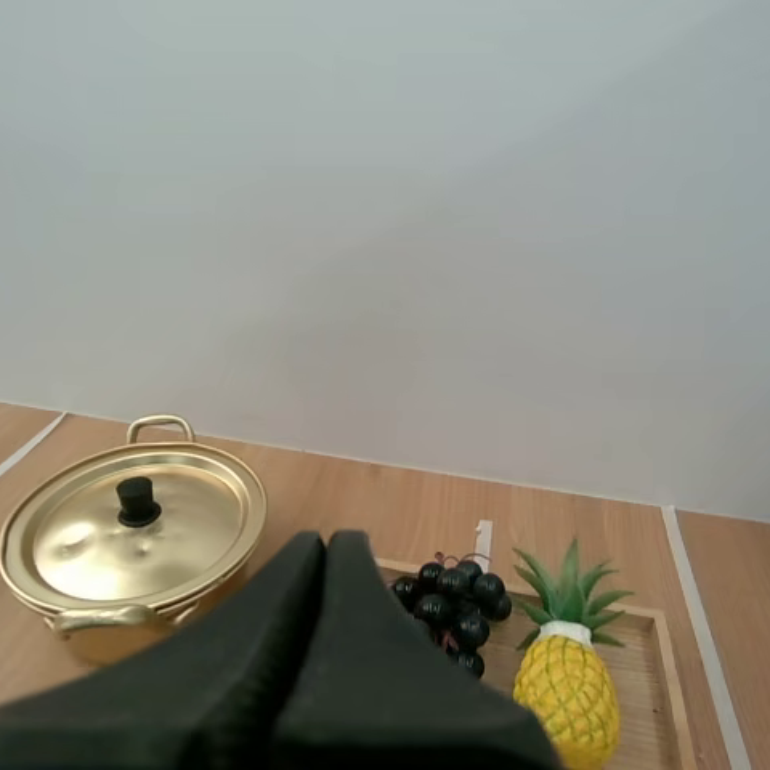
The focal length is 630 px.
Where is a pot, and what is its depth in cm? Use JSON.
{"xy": [132, 538], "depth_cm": 40.4}
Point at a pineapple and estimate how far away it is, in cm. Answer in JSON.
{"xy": [568, 682], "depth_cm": 33.8}
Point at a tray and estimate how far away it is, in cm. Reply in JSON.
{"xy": [672, 676], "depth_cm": 39.3}
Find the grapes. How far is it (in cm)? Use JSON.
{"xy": [456, 599], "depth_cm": 39.7}
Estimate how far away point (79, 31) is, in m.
0.460
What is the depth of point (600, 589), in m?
0.486
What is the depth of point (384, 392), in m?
0.575
